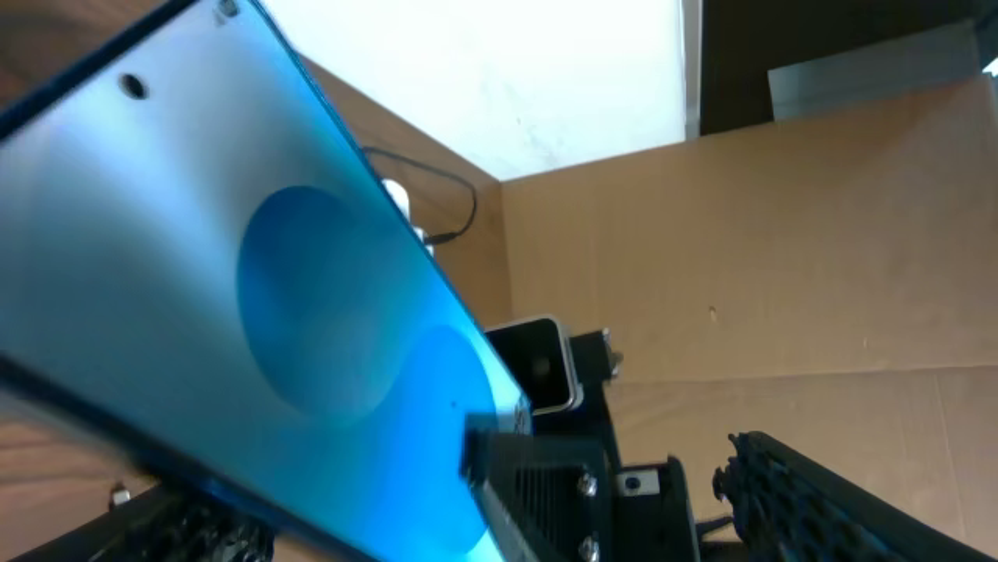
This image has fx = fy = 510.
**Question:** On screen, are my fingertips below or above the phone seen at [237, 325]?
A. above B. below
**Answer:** B

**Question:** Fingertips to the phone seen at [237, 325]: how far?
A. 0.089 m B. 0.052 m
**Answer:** B

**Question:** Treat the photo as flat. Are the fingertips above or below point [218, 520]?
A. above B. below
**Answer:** A

